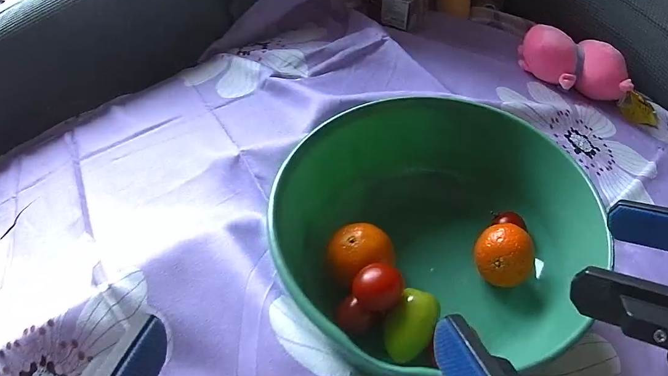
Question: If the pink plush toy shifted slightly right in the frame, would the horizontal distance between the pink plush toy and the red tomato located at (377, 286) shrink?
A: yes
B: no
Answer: B: no

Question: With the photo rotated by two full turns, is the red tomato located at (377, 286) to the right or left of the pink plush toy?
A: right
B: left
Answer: B: left

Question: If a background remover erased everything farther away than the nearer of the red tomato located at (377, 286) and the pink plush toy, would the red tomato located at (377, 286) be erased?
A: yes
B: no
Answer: B: no

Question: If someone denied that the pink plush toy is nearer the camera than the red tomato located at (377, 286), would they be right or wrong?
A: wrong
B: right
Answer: B: right

